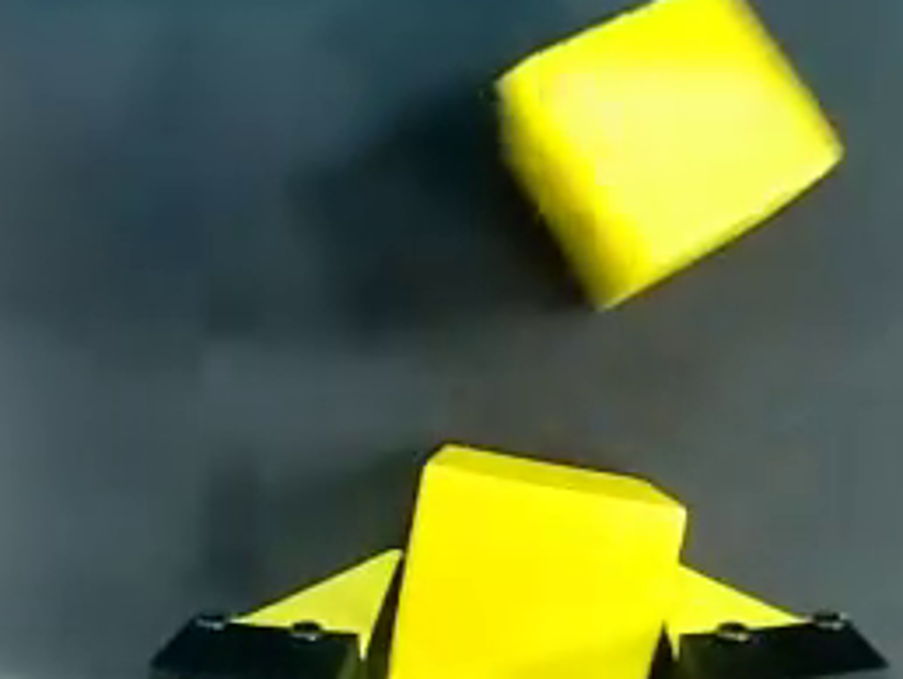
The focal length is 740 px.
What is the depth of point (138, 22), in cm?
12.1
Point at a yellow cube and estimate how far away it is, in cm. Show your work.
Position in the image: (666, 127)
Edges: (598, 28), (728, 240)
Size in the image = √((728 − 598)² + (240 − 28)²) = 249 px
Physical size ≈ 3.0 cm
Depth = focal length × physical size / size in the image = 740 × 3.0 / 249 = 8.9 cm
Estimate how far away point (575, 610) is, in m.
0.08
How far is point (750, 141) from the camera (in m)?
0.09
